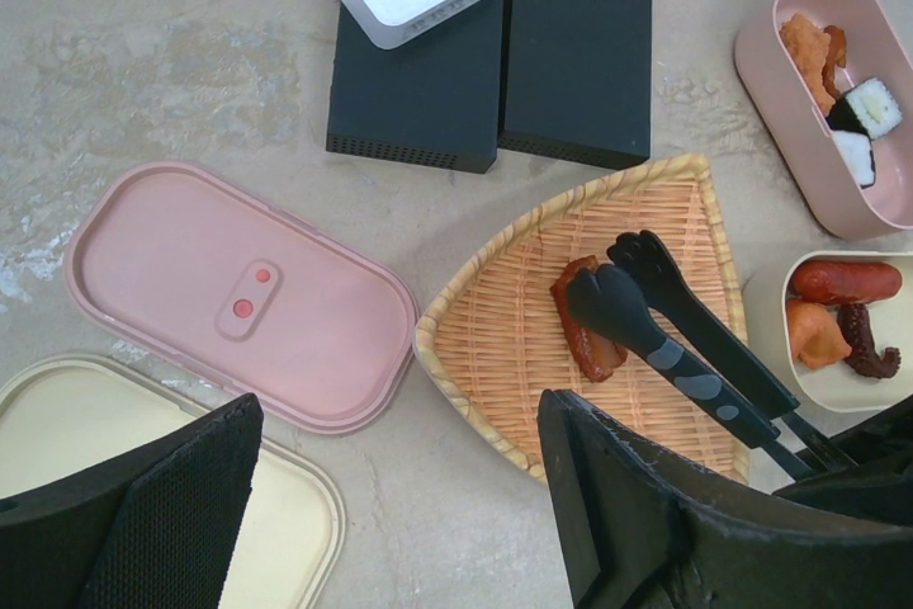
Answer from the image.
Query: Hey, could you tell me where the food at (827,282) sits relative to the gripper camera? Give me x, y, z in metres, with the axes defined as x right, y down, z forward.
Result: [0.249, -0.017, 0.346]
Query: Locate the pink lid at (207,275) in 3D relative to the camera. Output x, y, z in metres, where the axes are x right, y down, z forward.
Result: [-0.126, -0.018, 0.297]
